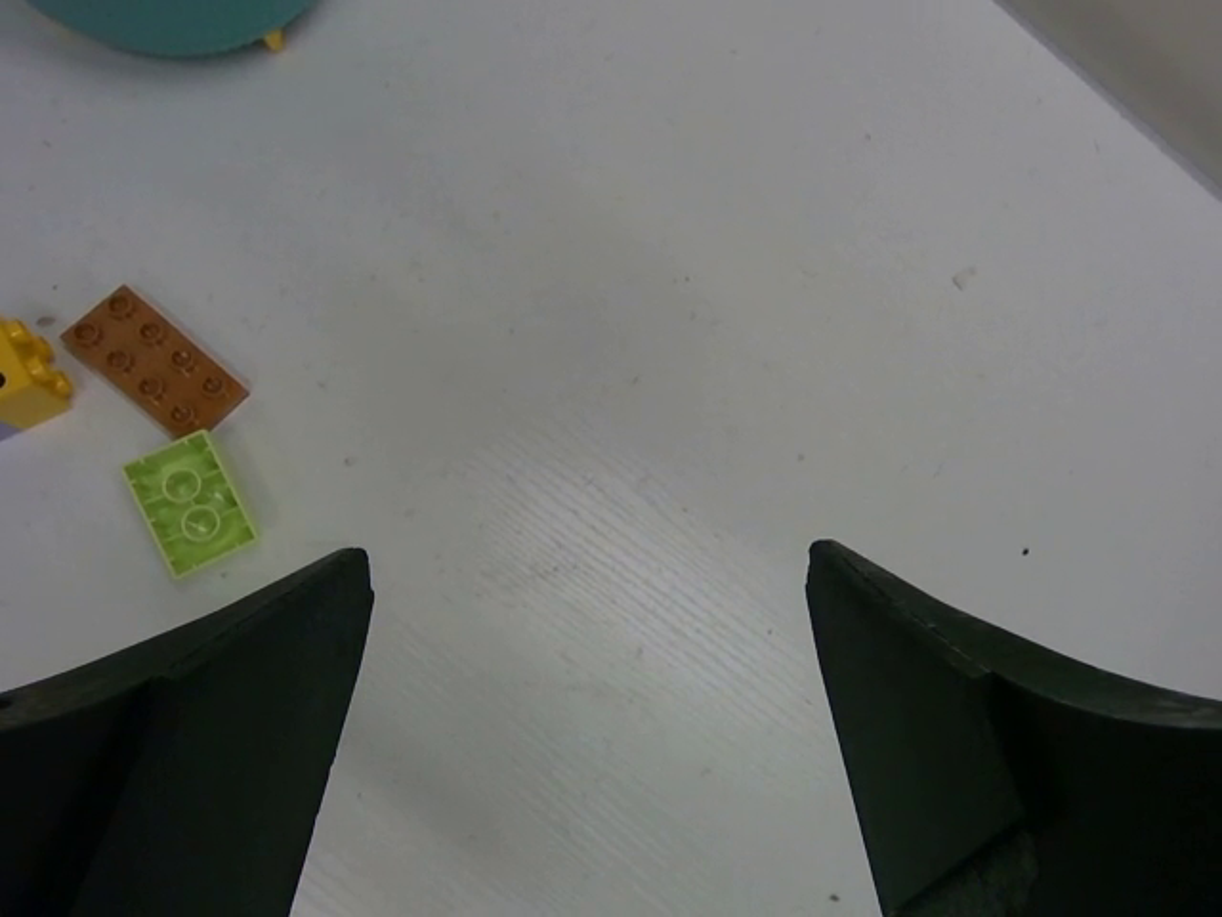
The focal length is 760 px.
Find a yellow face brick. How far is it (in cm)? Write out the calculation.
Position in the image: (35, 392)
Endpoints: (36, 335), (36, 423)
Apparent size = 423 - 335 = 88 px
True size ≈ 3.3 cm
Distance from the camera = focal length · true size / apparent size = 760 · 3.3 / 88 = 28.5 cm
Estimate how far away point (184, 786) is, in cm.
8.5
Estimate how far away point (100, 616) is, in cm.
27.9
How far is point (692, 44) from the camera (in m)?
0.40
